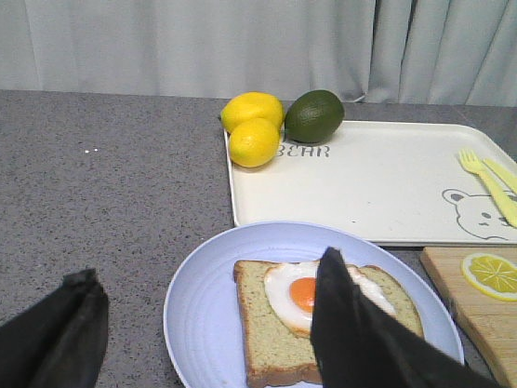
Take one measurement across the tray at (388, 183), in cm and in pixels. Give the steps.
True size ≈ 31.4 cm
Opposite edges: (230, 183), (480, 183)
Size in the image = 480 − 230 = 250 px
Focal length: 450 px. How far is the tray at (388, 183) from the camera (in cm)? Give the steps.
Distance from the camera = focal length × true size ÷ size in the image = 450 × 31.4 ÷ 250 = 56.5 cm
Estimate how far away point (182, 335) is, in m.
0.350
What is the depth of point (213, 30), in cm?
67.9
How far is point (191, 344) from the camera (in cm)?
34.8
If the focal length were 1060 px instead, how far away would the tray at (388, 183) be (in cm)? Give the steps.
Distance from the camera = focal length × true size ÷ size in the image = 1060 × 31.4 ÷ 250 = 133.1 cm
